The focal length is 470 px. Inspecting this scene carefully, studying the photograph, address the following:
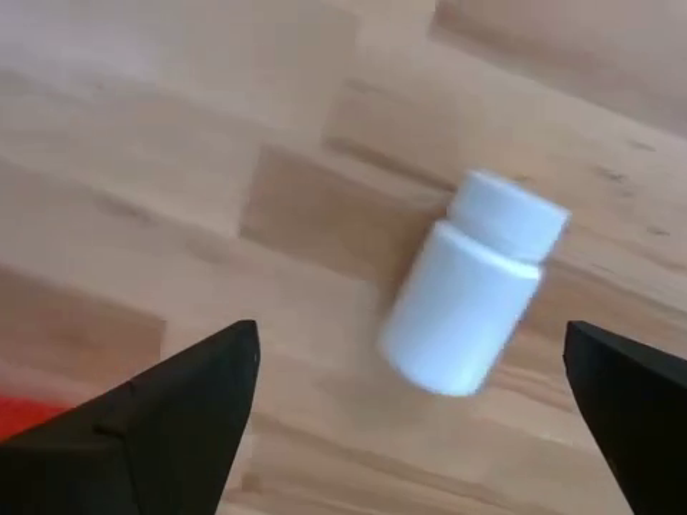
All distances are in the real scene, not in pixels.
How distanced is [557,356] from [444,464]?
72 mm

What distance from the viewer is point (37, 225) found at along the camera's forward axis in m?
0.193

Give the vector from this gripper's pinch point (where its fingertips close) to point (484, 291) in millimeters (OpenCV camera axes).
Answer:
(26, -8, 33)

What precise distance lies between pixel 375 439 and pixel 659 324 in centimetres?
12.9

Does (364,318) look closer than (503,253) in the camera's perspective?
No

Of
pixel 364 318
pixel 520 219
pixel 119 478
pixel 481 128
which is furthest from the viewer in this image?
pixel 364 318

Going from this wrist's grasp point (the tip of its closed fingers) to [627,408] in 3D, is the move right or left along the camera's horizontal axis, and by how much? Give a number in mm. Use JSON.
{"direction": "right", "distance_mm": 34}

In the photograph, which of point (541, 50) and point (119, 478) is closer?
point (119, 478)

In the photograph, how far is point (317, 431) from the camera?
0.691 ft

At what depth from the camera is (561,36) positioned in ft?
0.496

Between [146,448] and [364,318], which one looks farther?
[364,318]

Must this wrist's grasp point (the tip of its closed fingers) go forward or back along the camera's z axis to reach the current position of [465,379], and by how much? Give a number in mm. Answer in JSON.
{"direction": "forward", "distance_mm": 43}

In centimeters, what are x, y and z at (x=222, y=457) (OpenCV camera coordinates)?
(-2.2, 3.7, 8.8)

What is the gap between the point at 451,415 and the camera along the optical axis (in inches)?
7.92

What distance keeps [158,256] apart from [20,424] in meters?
0.091

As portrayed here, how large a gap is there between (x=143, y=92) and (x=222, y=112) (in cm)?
2.9

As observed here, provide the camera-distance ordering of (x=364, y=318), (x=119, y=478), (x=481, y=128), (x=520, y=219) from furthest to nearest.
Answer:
(x=364, y=318) → (x=481, y=128) → (x=520, y=219) → (x=119, y=478)

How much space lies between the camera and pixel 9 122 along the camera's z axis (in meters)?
0.181

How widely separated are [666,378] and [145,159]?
0.579 feet

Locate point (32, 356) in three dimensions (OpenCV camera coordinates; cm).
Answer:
(-13.8, 4.4, 21.4)

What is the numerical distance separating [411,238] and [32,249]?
0.507 ft

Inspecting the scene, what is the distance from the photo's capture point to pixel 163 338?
204 millimetres

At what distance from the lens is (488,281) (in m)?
0.140

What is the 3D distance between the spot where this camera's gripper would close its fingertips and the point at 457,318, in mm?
42

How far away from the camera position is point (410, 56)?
15.9 centimetres

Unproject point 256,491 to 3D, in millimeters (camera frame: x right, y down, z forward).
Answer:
(-41, 112, 225)

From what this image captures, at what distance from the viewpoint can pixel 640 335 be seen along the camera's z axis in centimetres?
18.1
